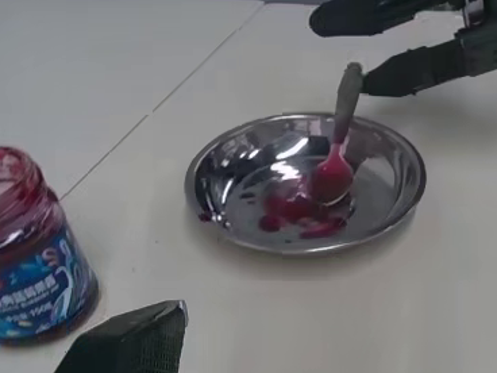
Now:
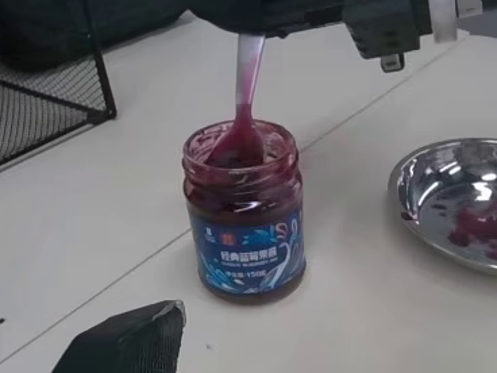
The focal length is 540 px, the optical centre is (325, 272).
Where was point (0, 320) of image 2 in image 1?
out of view
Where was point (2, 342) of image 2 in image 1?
out of view
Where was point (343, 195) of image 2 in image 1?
[143, 203]
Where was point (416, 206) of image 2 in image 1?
[220, 201]
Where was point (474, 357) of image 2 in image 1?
[295, 346]
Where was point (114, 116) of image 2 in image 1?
out of view
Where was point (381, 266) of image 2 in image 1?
[190, 273]
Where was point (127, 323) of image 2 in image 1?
on the gripper
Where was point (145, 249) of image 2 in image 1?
out of view
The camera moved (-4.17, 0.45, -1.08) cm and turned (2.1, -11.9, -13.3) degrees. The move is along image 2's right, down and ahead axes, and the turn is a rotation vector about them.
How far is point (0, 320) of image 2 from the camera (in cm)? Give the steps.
Match in image 1: out of view, so can't triangulate
Estimated depth ≈ 26.7 cm
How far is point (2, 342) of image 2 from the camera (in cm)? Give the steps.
Match in image 1: out of view, so can't triangulate
Estimated depth ≈ 25.6 cm
